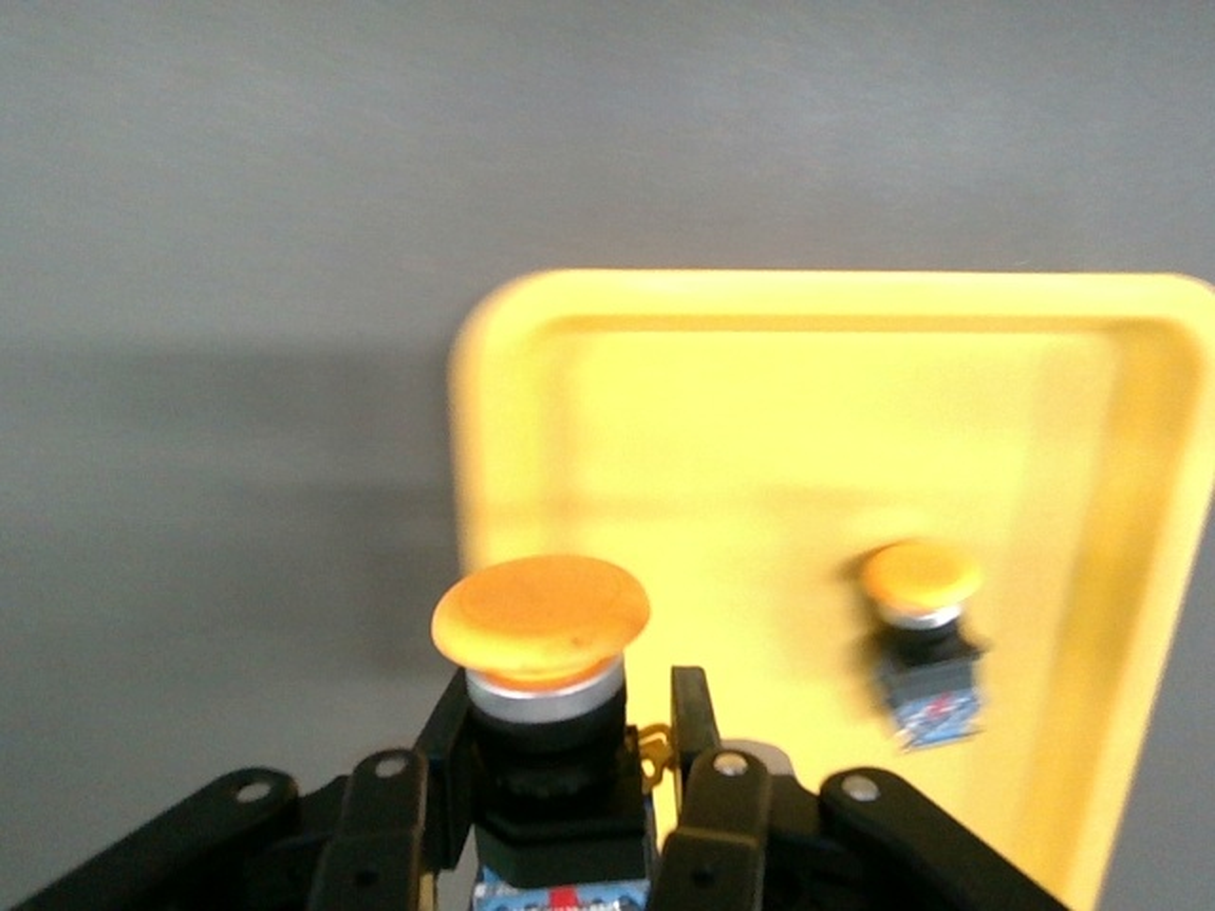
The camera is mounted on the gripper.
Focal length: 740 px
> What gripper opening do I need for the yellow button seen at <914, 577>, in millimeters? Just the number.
42
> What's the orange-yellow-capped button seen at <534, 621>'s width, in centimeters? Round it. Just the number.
4
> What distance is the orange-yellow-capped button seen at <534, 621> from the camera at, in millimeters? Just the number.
127
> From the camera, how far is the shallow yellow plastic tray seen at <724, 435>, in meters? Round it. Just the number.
0.28
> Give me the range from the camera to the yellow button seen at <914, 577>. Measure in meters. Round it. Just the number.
0.27
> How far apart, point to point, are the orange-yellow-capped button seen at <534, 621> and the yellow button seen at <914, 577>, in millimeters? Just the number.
194
